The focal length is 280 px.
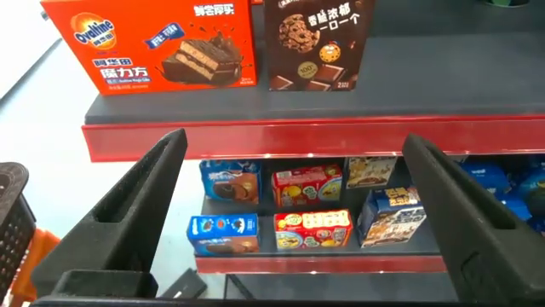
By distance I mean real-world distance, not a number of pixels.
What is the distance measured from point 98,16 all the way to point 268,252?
1.548ft

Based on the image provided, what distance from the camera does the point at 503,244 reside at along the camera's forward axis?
0.245 feet

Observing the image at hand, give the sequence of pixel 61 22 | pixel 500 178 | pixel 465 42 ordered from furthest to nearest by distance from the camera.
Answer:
pixel 500 178
pixel 465 42
pixel 61 22

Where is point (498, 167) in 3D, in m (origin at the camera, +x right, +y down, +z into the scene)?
(0.434, 0.019, 0.543)

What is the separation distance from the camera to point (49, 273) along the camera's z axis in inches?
2.59

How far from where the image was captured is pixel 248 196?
0.64 meters

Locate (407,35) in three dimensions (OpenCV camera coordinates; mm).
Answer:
(164, -149, 344)

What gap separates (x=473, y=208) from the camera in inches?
3.39

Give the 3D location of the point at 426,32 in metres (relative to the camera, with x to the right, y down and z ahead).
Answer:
(0.190, -0.154, 0.348)

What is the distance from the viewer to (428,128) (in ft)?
0.87

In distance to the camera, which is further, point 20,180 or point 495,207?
point 20,180

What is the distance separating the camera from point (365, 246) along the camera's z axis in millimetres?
562

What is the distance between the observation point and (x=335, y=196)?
63.9 cm

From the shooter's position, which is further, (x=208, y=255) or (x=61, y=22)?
(x=208, y=255)

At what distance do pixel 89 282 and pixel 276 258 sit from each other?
53.6cm

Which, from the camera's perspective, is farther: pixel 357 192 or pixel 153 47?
pixel 357 192

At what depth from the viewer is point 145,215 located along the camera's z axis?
89 millimetres

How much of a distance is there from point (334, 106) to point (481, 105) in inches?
5.44

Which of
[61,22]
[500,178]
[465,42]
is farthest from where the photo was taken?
[500,178]

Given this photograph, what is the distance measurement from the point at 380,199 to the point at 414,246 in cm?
16.1

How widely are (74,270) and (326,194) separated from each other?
593mm

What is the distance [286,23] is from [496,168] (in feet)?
1.76

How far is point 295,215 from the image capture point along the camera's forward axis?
0.54 metres
